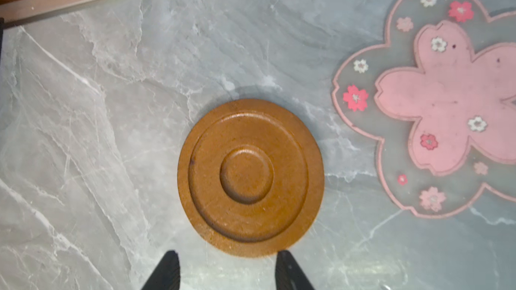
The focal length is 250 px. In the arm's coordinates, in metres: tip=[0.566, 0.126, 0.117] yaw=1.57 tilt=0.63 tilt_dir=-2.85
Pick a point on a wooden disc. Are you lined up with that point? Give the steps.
Wooden disc: at (251, 169)
Where the gripper would land, going straight down: (254, 213)
Offset right in the picture: about -0.002 m
Offset up in the picture: about 0.029 m
Picture right, in the arm's axes = (cos(yaw), sin(yaw)) = (cos(1.57), sin(1.57)) = (0.001, 1.000)
Picture up, in the arm's axes = (-sin(yaw), cos(yaw)) = (-1.000, 0.001)
Move = offset right * picture right + offset up * picture up = -0.002 * (0.001, 1.000) + 0.029 * (-1.000, 0.001) = (-0.029, -0.002) m
Goal = tip + move = (0.566, 0.126) + (-0.029, -0.002) = (0.537, 0.124) m
Distance to move = sqrt((-0.029)^2 + (-0.002)^2) = 0.029 m
Lined up (within 0.02 m)? 0.029 >= 0.02, so no
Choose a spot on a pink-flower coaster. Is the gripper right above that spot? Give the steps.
Pink-flower coaster: at (459, 93)
Where the gripper would land, going straight down: (254, 213)
Offset right in the picture: about 0.144 m
Offset up in the picture: about 0.081 m
Picture right, in the arm's axes = (cos(yaw), sin(yaw)) = (cos(1.57), sin(1.57)) = (0.001, 1.000)
Picture up, in the arm's axes = (-sin(yaw), cos(yaw)) = (-1.000, 0.001)
Move = offset right * picture right + offset up * picture up = 0.144 * (0.001, 1.000) + 0.081 * (-1.000, 0.001) = (-0.081, 0.144) m
Goal = tip + move = (0.566, 0.126) + (-0.081, 0.144) = (0.485, 0.270) m
Distance to move = sqrt((-0.081)^2 + 0.144^2) = 0.165 m
Lined up (within 0.02 m)? 0.165 >= 0.02, so no
